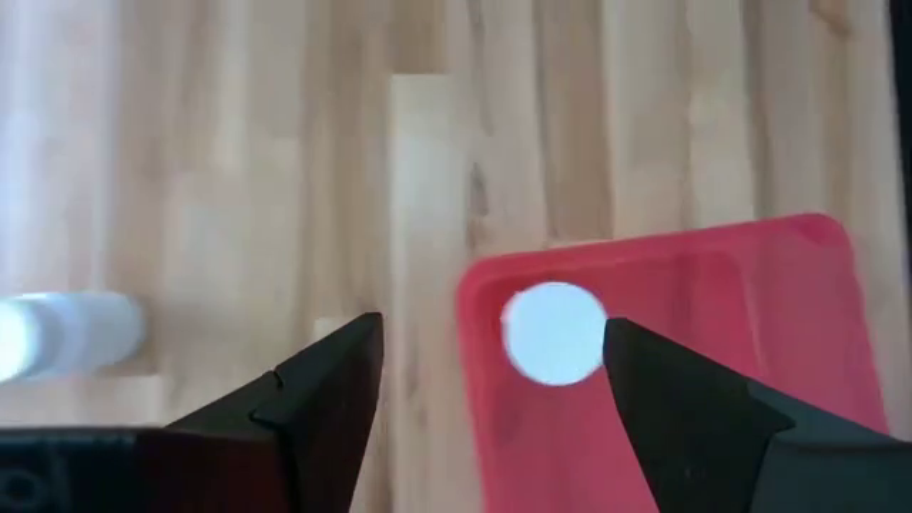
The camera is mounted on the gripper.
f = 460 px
### If I nudge the gripper to the left, will it move toward the white pill bottle near (x=71, y=332)? Write 1 for yes and 0 for no.
1

### Straight-line check: does the white cap near (x=20, y=322) lie more than 5 inches from the fingertips? Write 1 for yes and 0 for no.
1

